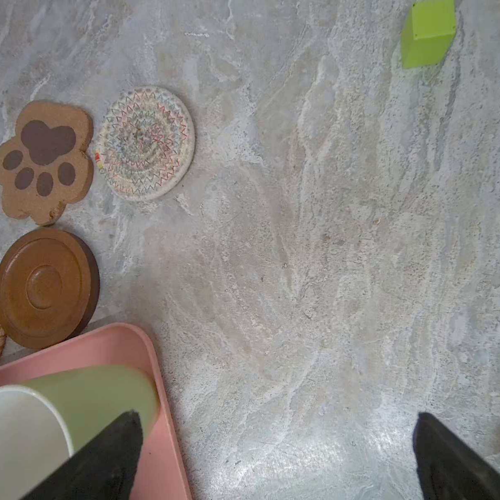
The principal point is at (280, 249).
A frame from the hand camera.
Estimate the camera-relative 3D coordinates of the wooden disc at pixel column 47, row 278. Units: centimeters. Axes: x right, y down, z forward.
(-22.7, 1.3, 28.3)

